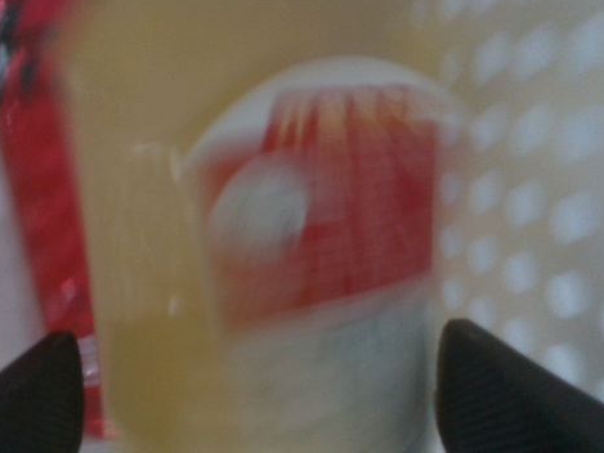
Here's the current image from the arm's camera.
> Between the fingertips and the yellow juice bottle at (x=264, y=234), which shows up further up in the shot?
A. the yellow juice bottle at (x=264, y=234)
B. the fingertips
A.
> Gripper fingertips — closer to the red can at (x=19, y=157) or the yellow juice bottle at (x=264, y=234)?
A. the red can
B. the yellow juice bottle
B.
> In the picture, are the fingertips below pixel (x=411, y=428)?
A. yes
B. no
B.
